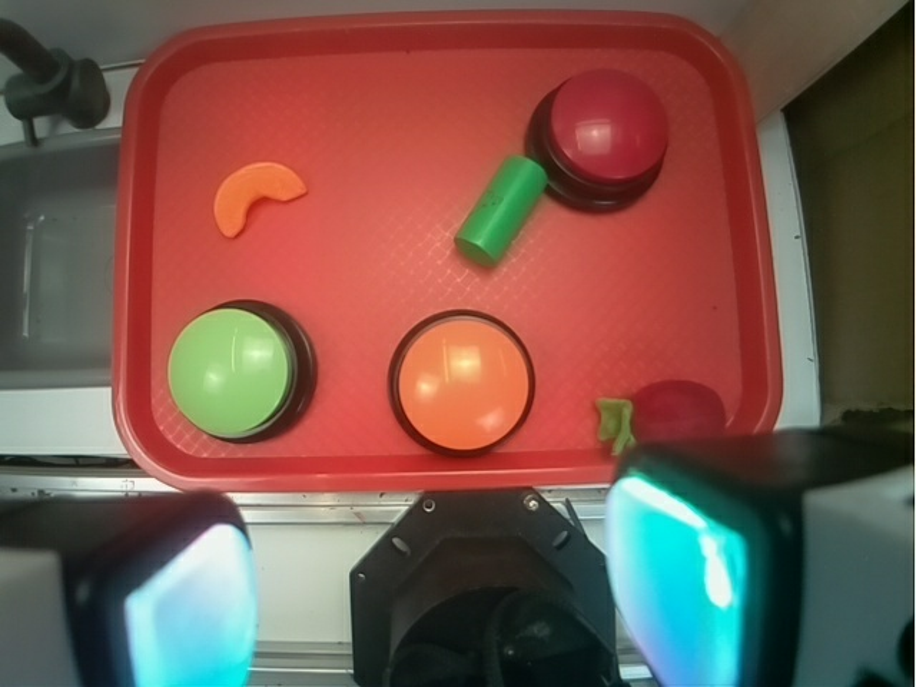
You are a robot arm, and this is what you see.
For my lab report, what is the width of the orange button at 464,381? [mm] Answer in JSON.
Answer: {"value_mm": 80}
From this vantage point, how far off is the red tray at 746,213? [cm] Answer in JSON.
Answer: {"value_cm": 29.5}
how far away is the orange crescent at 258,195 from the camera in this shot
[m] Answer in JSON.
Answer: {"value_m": 0.298}
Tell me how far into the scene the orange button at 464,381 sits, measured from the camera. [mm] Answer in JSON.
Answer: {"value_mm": 260}
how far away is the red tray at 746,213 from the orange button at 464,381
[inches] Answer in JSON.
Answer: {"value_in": 8.6}
